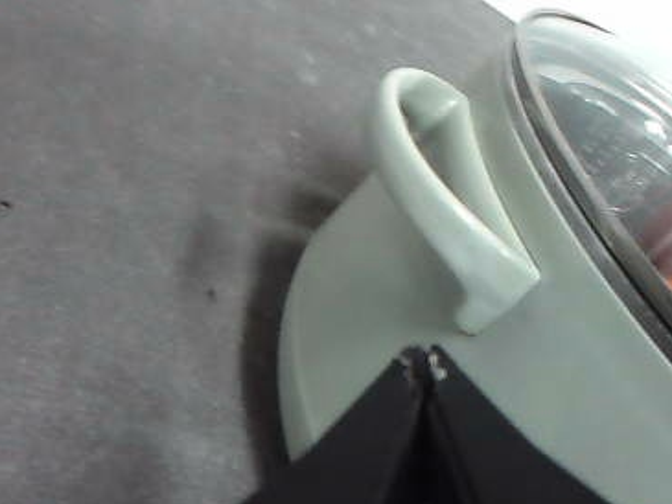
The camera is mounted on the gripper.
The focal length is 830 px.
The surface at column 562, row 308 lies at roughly 18.8 cm from the camera.
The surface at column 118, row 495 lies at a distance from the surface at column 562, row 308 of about 13.3 cm.
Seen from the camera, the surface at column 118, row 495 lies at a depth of 24.1 cm.
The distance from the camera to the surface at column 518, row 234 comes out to 19.9 cm.
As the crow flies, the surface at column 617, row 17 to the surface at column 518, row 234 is 73.8 cm.
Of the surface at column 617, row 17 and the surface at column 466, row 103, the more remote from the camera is the surface at column 617, row 17.
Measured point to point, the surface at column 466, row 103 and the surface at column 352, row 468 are 16.3 cm apart.
